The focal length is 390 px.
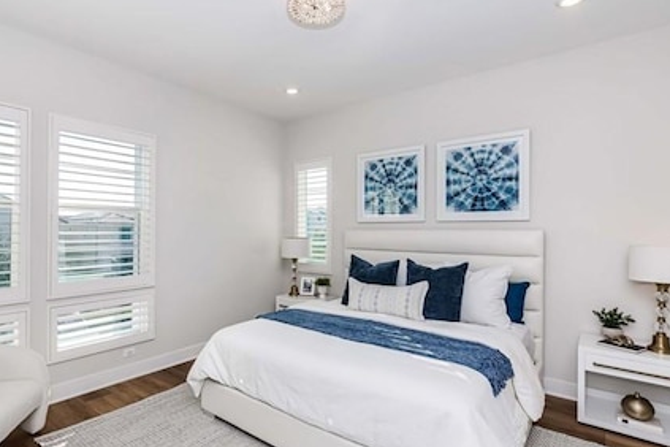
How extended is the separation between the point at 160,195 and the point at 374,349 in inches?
98.5

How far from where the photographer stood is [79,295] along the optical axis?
9.75 ft

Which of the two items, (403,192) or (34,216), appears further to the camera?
(403,192)

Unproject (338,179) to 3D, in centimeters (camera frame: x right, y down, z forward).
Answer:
(0, -50, 458)

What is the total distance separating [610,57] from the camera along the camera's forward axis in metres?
3.14

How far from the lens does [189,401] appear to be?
2889mm

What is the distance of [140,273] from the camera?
3.43m

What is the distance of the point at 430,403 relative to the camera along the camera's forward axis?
1763 mm

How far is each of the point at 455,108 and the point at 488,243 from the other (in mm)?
1295

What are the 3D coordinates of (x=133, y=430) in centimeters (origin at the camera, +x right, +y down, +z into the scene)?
(-134, 137, 245)

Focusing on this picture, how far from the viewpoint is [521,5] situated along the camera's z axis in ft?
8.60

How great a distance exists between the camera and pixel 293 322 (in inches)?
114

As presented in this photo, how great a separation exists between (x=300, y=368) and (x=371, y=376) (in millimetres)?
431

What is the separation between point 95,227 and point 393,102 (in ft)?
10.2

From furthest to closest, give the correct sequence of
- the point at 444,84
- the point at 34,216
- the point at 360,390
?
the point at 444,84 > the point at 34,216 > the point at 360,390

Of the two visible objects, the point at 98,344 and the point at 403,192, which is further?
the point at 403,192

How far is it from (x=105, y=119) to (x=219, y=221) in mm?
1506

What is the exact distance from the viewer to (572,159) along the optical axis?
10.8 ft

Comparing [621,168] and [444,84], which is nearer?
[621,168]

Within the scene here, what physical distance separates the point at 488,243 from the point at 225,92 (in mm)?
2926

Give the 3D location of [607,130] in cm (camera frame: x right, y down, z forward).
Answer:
(201, -69, 315)

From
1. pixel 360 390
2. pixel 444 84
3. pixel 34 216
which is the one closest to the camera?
pixel 360 390

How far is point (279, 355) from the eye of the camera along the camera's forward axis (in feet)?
7.55
